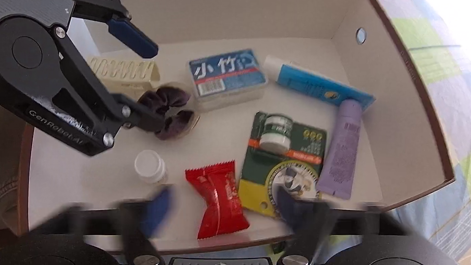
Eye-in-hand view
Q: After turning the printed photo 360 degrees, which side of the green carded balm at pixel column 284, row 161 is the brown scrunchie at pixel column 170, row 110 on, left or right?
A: left
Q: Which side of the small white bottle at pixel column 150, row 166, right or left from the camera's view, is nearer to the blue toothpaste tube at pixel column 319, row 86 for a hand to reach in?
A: right
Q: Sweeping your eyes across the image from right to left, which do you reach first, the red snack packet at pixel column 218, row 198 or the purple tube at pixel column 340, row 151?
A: the purple tube
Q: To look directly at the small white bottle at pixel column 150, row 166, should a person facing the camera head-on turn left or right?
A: right
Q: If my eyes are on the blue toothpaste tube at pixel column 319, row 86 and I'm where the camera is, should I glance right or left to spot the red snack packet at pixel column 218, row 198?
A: left
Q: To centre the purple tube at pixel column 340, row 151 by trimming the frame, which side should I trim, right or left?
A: left
